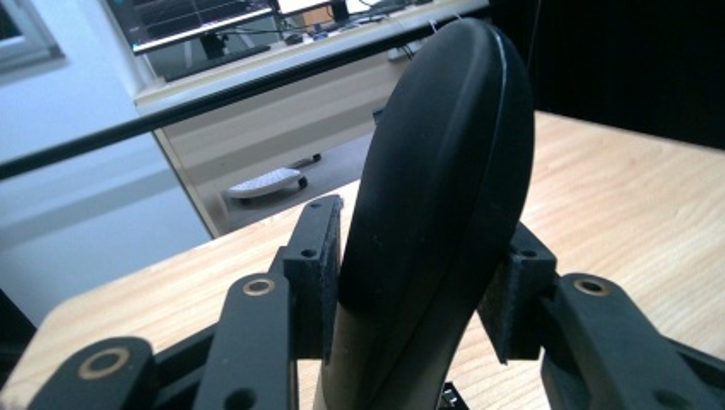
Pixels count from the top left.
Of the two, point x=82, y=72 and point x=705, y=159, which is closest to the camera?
Point x=705, y=159.
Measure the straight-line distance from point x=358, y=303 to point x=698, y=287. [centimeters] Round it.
32 cm.
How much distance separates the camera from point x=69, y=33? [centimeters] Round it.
109 cm.
